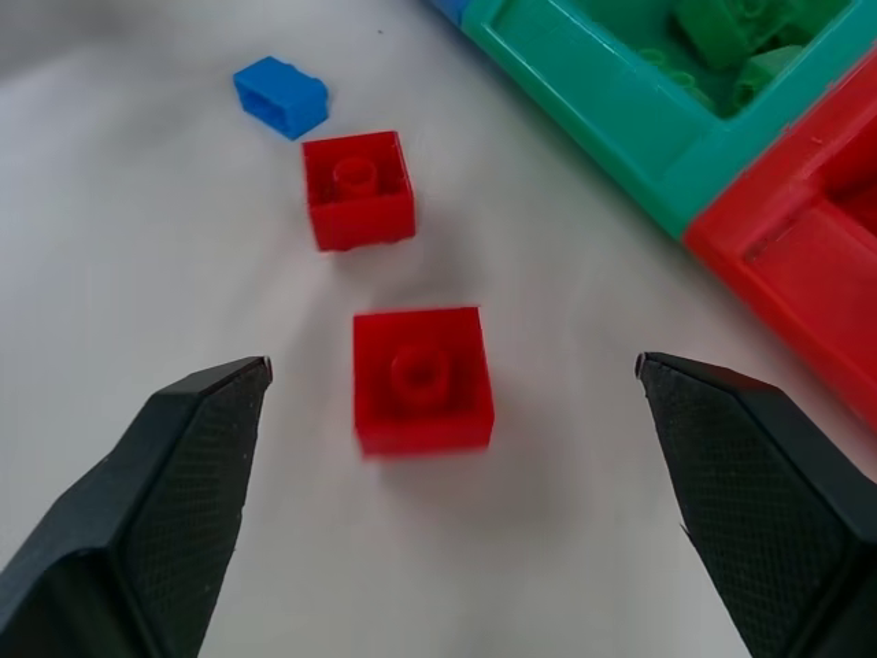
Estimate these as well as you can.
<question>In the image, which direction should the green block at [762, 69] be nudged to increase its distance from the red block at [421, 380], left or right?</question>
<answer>Right</answer>
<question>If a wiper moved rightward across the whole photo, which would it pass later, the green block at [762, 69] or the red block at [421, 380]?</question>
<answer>The green block</answer>
